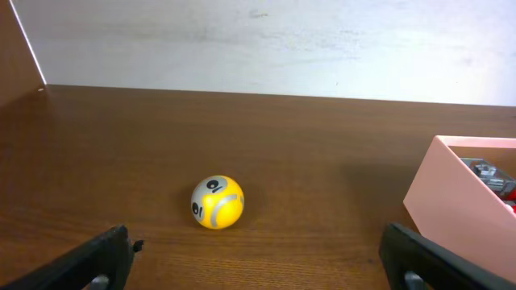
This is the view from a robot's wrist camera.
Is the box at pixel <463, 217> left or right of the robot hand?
Right.
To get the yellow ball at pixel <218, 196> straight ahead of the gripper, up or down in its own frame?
Down.
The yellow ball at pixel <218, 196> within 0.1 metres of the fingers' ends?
No.
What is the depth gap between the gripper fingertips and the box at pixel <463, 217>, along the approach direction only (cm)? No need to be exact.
11 centimetres.
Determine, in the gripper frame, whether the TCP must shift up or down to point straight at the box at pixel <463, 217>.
Down.
